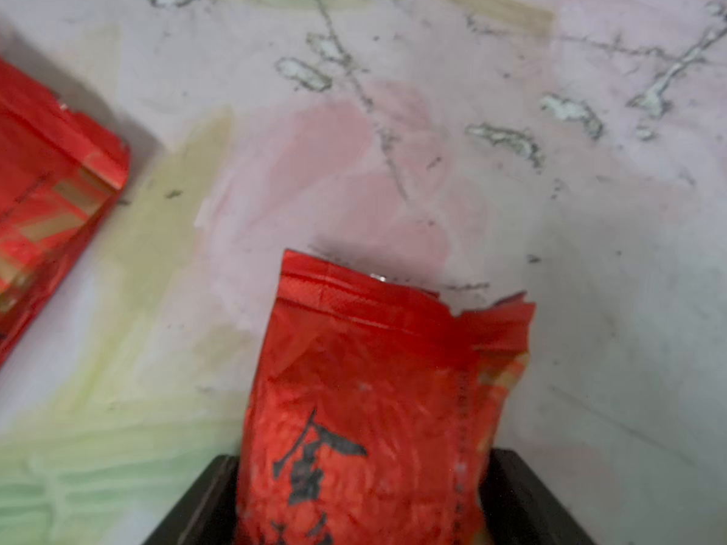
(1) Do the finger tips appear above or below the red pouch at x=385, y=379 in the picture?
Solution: below
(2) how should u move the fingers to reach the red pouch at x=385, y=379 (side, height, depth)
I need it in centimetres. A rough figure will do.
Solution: right: 0, up: 3 and back: 0
